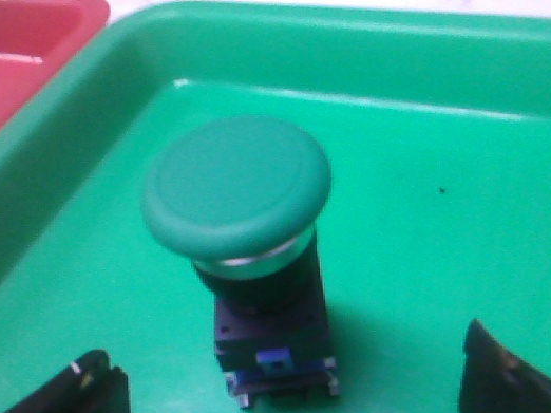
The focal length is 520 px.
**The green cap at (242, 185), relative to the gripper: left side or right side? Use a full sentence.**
The side of the gripper that the green cap at (242, 185) is on is the left.

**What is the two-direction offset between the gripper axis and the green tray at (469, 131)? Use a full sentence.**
The sideways and vertical offset from the gripper's axis to the green tray at (469, 131) is 2.9in right and 1.5in up.

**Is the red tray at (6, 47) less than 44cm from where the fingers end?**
yes

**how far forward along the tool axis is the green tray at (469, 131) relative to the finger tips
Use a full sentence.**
To be level with the green tray at (469, 131), the gripper must still advance 4.5in.

